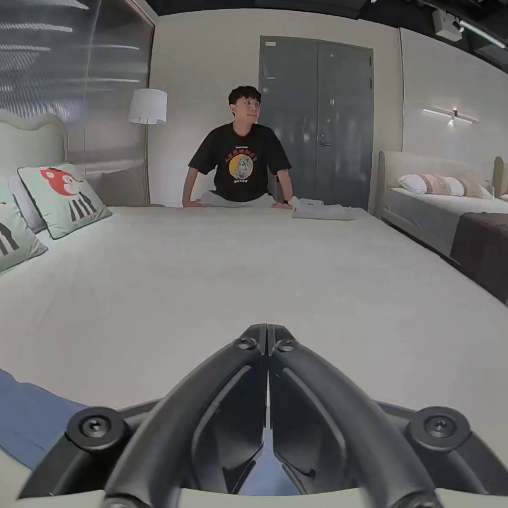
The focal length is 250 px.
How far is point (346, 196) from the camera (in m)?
3.036
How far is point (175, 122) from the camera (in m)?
2.660
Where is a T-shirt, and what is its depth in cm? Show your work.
Pixel: (240, 160)
Edges: (215, 186), (271, 129)
Size in the image = sqrt((271 - 215)^2 + (186 - 129)^2) = 80 px
Physical size ≈ 52.8 cm
Depth = focal length * physical size / size in the image = 250 * 52.8 / 80 = 165.0 cm
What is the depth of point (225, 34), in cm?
242.8
